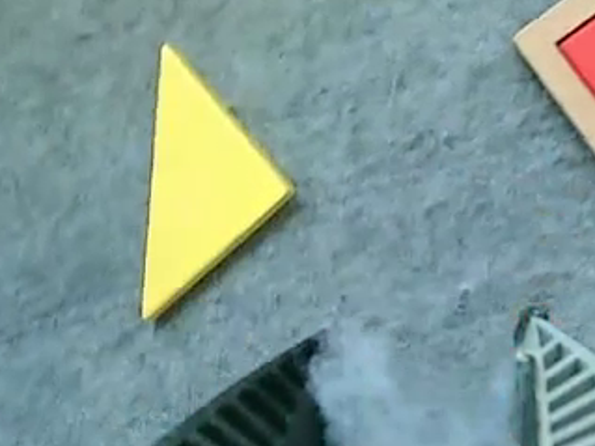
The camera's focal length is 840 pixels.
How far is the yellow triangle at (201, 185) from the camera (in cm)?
29.0
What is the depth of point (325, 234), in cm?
27.6
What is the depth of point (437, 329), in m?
0.267
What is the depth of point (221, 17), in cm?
28.6
